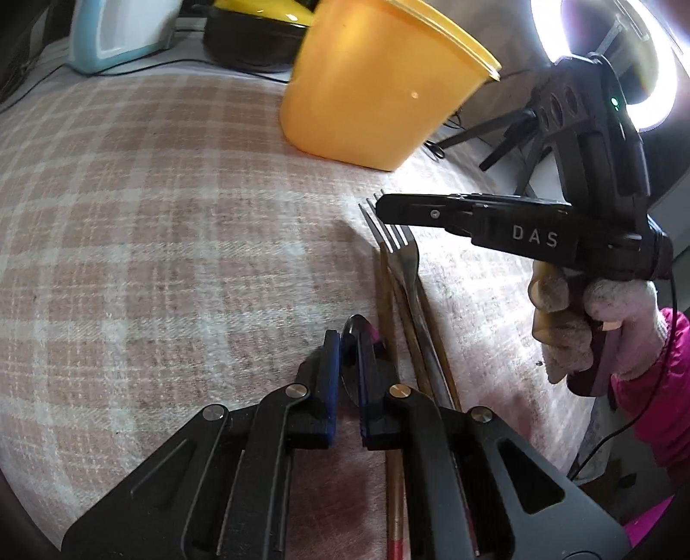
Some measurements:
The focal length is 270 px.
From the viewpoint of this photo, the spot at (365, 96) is 14.4 cm away.
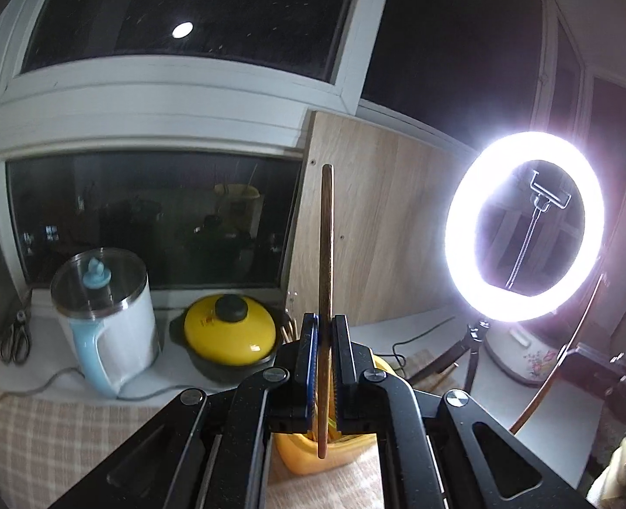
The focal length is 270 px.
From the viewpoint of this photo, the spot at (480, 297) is 30.8 cm away.
